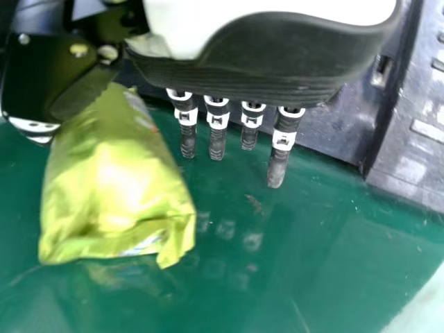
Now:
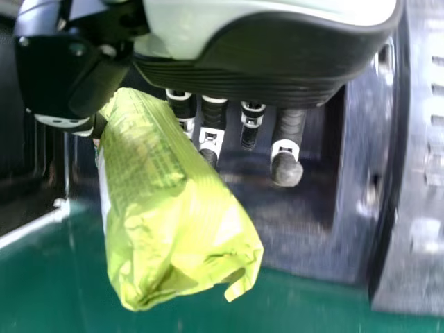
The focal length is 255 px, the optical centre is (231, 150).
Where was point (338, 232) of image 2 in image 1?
[341, 105]
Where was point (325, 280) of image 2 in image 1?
[322, 154]
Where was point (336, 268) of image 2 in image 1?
[335, 143]
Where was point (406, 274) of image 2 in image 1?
[402, 154]
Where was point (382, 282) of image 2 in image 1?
[379, 157]
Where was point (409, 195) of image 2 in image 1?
[413, 74]
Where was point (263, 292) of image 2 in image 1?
[263, 153]
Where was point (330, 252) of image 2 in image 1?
[331, 125]
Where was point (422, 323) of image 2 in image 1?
[411, 214]
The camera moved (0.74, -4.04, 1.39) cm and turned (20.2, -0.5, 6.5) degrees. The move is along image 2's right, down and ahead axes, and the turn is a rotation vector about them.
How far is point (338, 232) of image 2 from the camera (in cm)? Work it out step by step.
In image 1: (341, 105)
Lens distortion: too large to triangulate
Depth by eye ≈ 17.7 cm
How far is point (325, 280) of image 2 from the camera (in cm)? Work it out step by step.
In image 1: (322, 154)
Lens distortion: too large to triangulate
Depth by eye ≈ 18.5 cm
